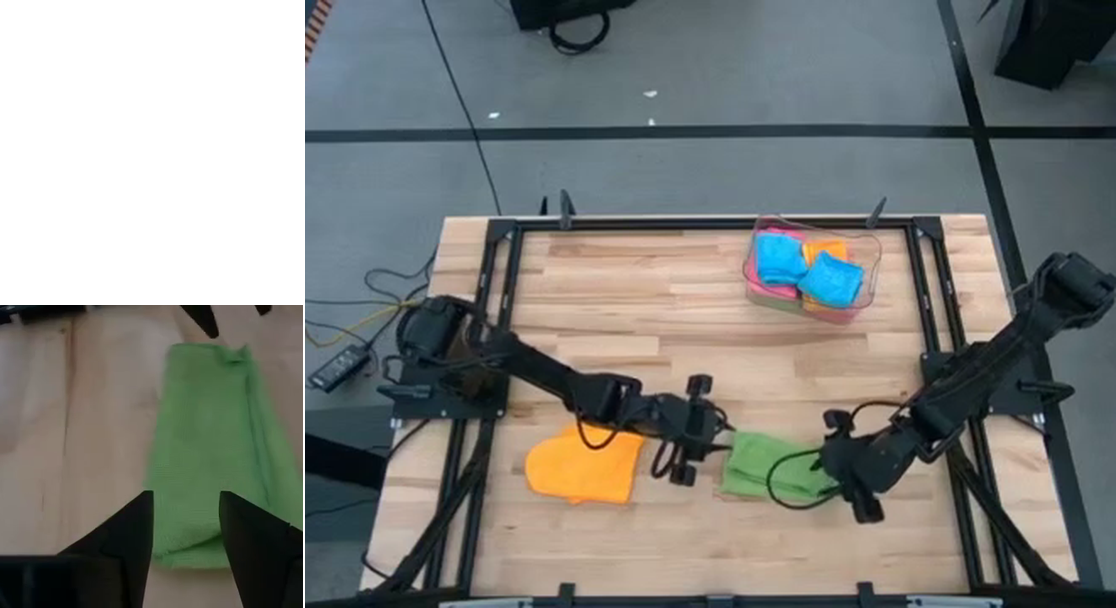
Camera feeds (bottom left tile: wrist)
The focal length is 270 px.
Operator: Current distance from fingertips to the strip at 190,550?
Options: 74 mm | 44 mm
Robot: 74 mm
